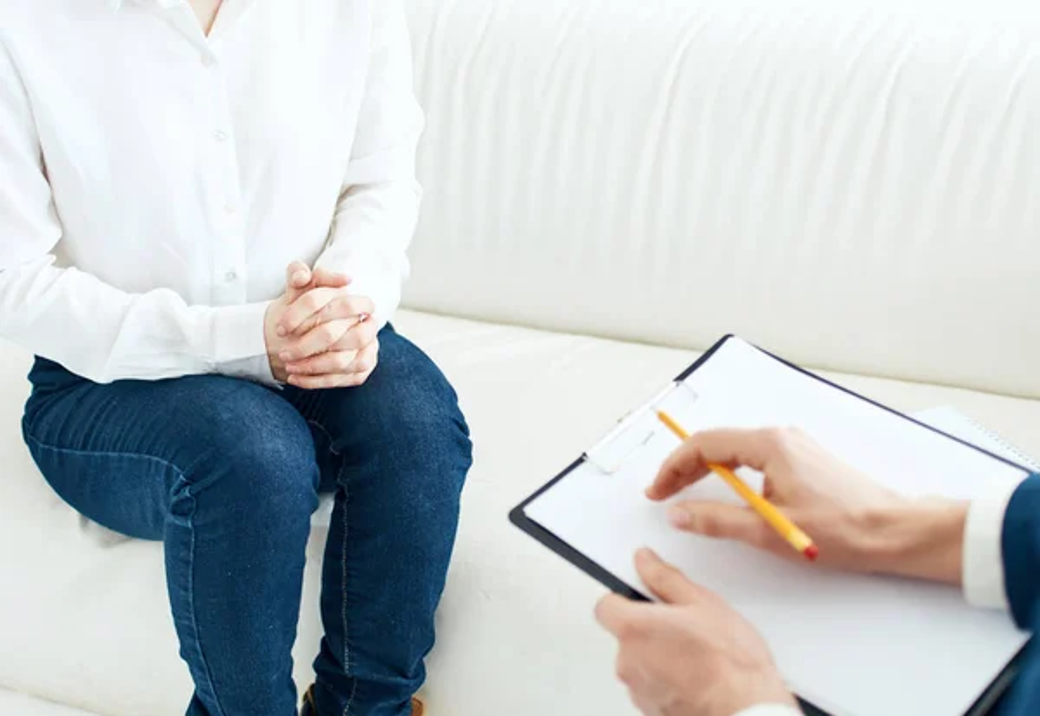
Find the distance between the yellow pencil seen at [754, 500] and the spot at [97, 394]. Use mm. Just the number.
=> 560
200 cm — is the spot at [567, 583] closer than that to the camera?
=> yes
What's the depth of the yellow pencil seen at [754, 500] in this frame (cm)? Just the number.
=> 97
